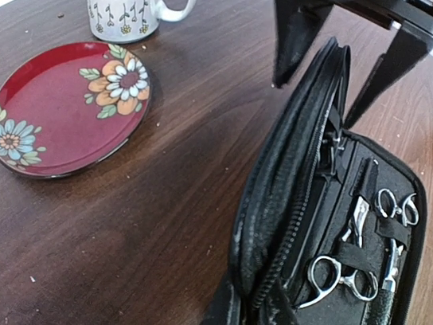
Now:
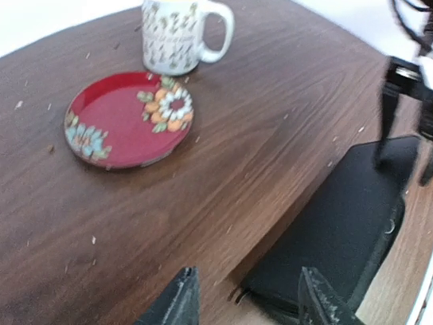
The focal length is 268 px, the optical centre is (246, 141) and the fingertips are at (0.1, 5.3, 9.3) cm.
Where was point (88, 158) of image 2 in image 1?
[16, 164]
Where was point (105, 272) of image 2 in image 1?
[52, 320]
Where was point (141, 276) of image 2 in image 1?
[98, 324]
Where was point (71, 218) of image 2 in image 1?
[3, 250]
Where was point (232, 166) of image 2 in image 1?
[207, 157]
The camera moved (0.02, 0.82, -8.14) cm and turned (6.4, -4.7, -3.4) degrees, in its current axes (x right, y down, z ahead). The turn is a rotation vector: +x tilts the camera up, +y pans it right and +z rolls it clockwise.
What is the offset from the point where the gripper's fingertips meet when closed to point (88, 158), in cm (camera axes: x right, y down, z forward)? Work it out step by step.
In image 1: (16, 164)
Lens distortion: too large to triangulate
Estimated depth ≈ 24.0 cm
Right of the camera ≈ -16.0 cm
Down from the camera ≈ 1.7 cm
Offset = (right, down, depth) - fingertips = (-16.0, 1.7, 24.0) - (0.1, 5.3, 9.3) = (-16.1, -3.6, 14.7) cm
If I closed now, would that point be between the fingertips? no
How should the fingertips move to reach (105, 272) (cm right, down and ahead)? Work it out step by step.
In image 1: (52, 320)
Lens distortion: too large to triangulate
Estimated depth ≈ 19.3 cm
Right of the camera ≈ -12.3 cm
Down from the camera ≈ 11.4 cm
Offset = (right, down, depth) - fingertips = (-12.3, 11.4, 19.3) - (0.1, 5.3, 9.3) = (-12.4, 6.1, 10.0) cm
If I closed now, would that point be between the fingertips? no
